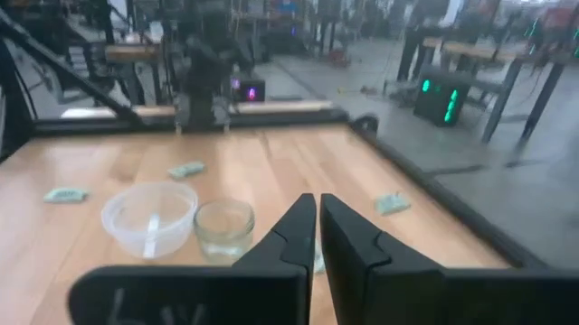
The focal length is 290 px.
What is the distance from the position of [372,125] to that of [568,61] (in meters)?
3.255

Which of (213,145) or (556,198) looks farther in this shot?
(556,198)

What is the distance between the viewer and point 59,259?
33.3 centimetres

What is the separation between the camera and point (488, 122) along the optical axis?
306.5 centimetres

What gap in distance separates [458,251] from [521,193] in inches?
90.41

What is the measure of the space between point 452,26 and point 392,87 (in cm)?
103.3

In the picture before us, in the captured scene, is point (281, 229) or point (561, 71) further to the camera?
point (561, 71)

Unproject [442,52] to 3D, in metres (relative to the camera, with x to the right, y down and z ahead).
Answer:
(1.898, -1.344, 3.569)

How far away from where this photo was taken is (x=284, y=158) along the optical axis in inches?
23.27

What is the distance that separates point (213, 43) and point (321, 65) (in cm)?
463.7

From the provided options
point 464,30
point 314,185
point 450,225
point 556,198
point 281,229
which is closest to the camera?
point 281,229

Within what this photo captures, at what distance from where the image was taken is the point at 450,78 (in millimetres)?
3188

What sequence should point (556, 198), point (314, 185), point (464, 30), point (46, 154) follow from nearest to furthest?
point (314, 185) → point (46, 154) → point (556, 198) → point (464, 30)

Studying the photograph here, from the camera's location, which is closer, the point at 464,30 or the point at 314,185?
the point at 314,185

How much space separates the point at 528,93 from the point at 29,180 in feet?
13.282

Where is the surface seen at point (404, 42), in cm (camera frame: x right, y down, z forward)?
(158.1, -161.7, 394.5)

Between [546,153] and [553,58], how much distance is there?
0.914 meters

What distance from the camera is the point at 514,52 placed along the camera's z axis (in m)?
2.797

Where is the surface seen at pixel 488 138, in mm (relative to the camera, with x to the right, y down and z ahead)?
(2091, -248, 3041)

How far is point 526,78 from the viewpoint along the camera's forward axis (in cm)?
309.3

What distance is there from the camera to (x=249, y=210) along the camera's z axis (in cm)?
35.7

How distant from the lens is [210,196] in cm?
46.4

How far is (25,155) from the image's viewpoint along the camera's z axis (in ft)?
1.768
